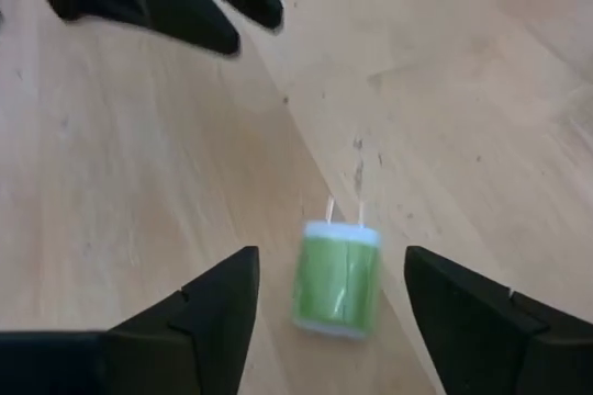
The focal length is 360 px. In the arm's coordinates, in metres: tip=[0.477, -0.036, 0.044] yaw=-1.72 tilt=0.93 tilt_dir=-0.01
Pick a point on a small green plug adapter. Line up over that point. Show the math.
Small green plug adapter: at (336, 278)
Going straight down, the gripper lands at: (333, 266)
Offset right in the picture ~ 0.001 m
Offset up in the picture ~ -0.004 m
Picture right, in the arm's axes = (cos(yaw), sin(yaw)) = (cos(-1.72), sin(-1.72)) = (-0.149, -0.989)
Picture up, in the arm's axes = (-sin(yaw), cos(yaw)) = (0.989, -0.149)
Move = offset right * picture right + offset up * picture up = 0.001 * (-0.149, -0.989) + (-0.004) * (0.989, -0.149) = (-0.004, 0.000) m
New position = tip + move = (0.477, -0.036) + (-0.004, 0.000) = (0.473, -0.036) m
Length of the move = sqrt((-0.004)**2 + 0.000**2) = 0.004 m
Lined up to begin with (within 0.02 m)? 0.004 < 0.02, so yes
